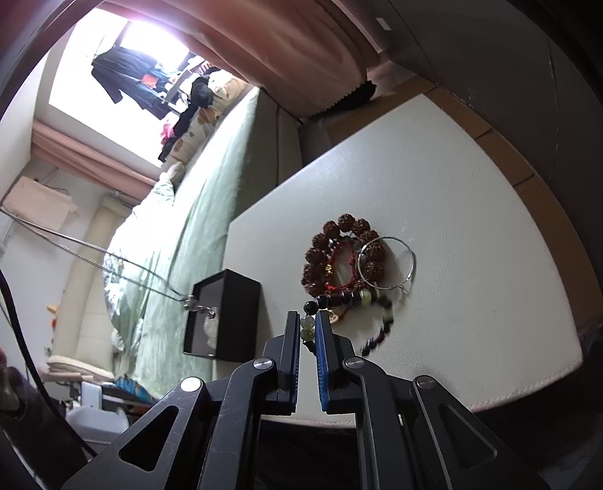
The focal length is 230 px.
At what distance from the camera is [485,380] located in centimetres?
10.6

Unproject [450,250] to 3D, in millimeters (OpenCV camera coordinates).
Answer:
(119, -8, 163)

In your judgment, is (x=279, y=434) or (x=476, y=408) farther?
(x=279, y=434)

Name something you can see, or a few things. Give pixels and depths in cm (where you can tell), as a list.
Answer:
- dark beaded bracelet (354, 302)
- white table (471, 234): 15.3 cm
- black box (222, 313): 25.8 cm
- brown bead bracelet (339, 245)

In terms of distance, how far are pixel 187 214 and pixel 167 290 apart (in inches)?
12.22

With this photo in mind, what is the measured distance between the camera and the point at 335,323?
8.49 inches

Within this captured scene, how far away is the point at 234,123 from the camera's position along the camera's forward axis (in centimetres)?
100.8

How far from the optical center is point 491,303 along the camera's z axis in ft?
0.410

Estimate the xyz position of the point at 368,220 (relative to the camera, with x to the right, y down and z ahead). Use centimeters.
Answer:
(6.7, -4.1, 23.5)

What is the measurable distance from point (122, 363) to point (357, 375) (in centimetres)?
174.4

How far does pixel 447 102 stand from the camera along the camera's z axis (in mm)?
691

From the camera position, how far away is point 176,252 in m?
0.719

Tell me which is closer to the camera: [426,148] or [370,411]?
[370,411]

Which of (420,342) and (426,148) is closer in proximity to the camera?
(420,342)

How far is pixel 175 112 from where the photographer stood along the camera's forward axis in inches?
70.86

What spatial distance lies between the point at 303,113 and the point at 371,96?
45.6cm

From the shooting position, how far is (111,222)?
1831mm

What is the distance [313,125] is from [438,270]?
1.493m
